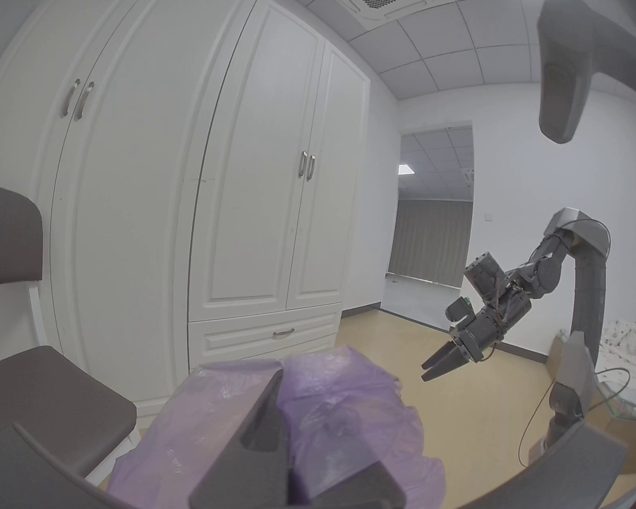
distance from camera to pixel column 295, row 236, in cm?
approximately 82.9 cm

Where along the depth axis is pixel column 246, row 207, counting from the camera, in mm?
approximately 655 mm

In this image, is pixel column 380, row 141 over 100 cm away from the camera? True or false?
true

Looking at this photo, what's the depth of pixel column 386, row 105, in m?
approximately 2.274 m

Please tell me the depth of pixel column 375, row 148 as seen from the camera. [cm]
approximately 217.0 cm

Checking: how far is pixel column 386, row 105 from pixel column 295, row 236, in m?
approximately 2.523 m

